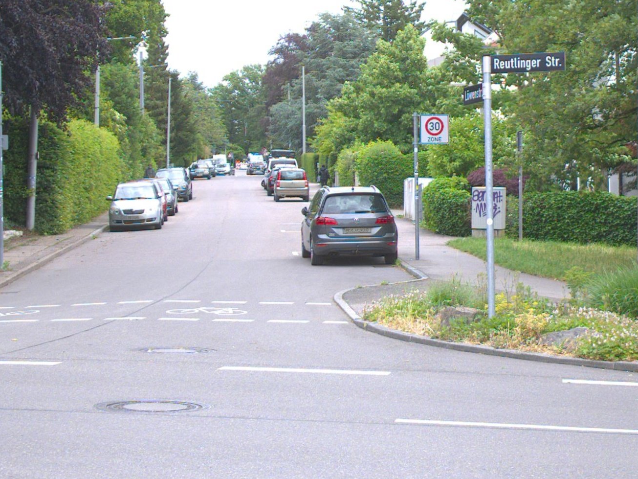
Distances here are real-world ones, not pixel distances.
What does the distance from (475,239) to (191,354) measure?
23.0m

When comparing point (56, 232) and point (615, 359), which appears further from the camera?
point (56, 232)

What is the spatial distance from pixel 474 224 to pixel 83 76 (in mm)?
11226

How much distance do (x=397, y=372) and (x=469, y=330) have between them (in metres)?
3.05

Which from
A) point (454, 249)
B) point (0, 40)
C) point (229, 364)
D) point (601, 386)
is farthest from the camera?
point (0, 40)

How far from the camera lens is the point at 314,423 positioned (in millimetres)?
11310

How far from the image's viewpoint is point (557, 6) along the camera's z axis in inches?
1282

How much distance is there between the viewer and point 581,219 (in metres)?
42.9

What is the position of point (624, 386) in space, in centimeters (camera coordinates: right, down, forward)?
(260, 125, 1422)

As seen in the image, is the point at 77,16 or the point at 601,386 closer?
the point at 601,386

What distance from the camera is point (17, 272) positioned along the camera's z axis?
33.4 metres

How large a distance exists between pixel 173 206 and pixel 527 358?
124 ft

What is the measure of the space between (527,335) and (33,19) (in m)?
27.6

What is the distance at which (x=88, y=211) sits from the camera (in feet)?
178

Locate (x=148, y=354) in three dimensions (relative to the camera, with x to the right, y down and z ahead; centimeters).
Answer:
(-164, 110, 1623)

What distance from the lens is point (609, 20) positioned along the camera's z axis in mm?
29873

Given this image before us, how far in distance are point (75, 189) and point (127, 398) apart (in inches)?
1496

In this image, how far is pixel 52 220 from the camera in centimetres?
4939

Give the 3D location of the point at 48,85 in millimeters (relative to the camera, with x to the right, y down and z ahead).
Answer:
(-7049, -3982, 43889)

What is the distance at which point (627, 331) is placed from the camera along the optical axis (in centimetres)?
1642

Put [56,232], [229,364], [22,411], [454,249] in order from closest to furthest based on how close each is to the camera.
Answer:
[22,411] → [229,364] → [454,249] → [56,232]

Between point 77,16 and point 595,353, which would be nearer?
point 595,353

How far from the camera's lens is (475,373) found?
14.9 m
